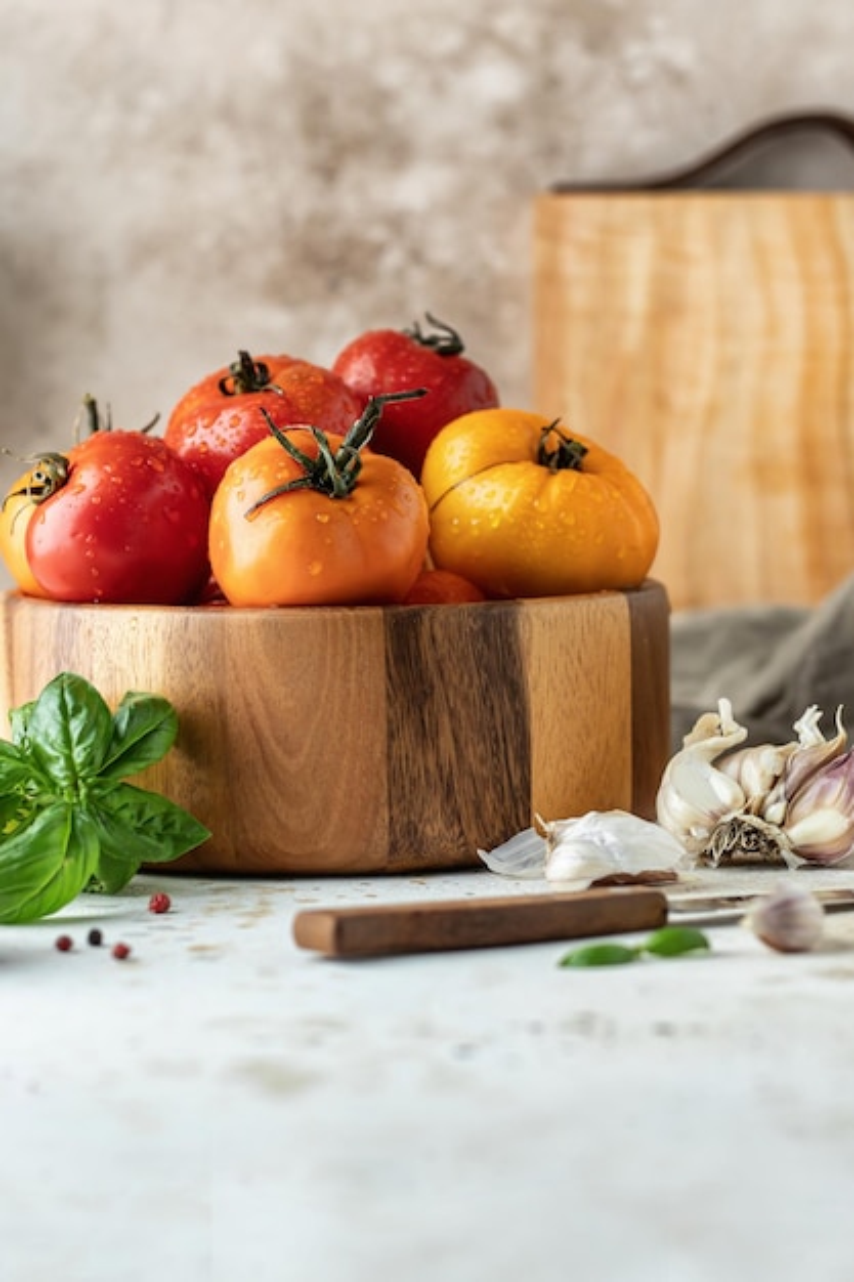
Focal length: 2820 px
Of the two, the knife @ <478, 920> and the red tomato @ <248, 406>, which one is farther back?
red tomato

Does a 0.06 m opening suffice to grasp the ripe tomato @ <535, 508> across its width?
no

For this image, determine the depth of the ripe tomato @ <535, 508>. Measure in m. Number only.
0.956

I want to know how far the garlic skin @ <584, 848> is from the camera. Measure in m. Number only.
0.907

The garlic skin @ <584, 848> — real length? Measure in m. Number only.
0.064

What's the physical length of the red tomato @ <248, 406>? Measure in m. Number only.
0.065

